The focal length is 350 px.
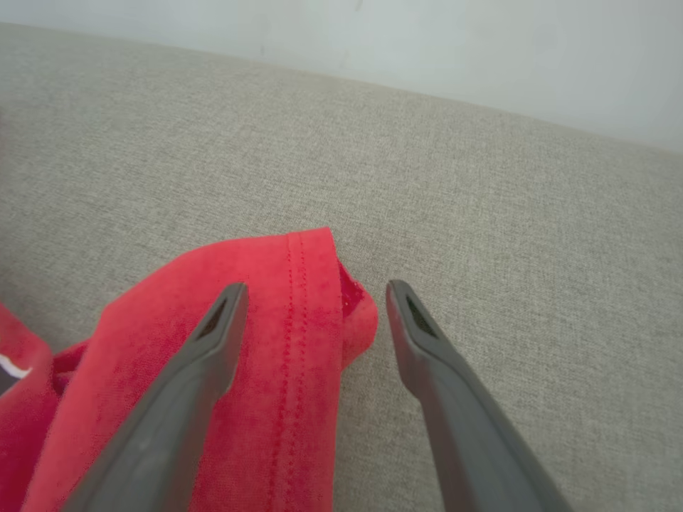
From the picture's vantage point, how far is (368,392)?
0.415ft

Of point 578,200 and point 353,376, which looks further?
point 578,200

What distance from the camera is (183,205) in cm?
18.4

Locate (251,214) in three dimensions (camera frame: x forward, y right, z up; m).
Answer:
(0.180, -0.046, 0.021)

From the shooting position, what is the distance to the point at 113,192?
191 millimetres

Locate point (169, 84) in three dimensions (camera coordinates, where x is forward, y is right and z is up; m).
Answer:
(0.268, -0.130, 0.129)

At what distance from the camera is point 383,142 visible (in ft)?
0.719

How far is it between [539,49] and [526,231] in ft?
0.889

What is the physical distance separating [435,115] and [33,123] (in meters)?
0.274

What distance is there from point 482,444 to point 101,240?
0.608ft

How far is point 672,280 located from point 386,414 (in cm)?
14.5

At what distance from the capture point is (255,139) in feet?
0.724

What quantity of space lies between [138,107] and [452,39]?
0.298 m

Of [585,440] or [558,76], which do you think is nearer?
[585,440]

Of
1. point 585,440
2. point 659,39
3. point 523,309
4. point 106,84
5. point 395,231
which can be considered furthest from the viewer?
point 659,39

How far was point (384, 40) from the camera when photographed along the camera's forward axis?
384 mm

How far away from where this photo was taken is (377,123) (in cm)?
23.3

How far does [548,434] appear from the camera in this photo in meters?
0.119

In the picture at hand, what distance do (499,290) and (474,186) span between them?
0.216ft

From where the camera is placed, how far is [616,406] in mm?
125

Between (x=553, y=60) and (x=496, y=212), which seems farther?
(x=553, y=60)

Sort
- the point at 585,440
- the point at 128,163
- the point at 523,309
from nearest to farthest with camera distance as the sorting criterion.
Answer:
the point at 585,440
the point at 523,309
the point at 128,163

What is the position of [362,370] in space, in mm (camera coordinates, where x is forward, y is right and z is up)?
(131, 8, -44)
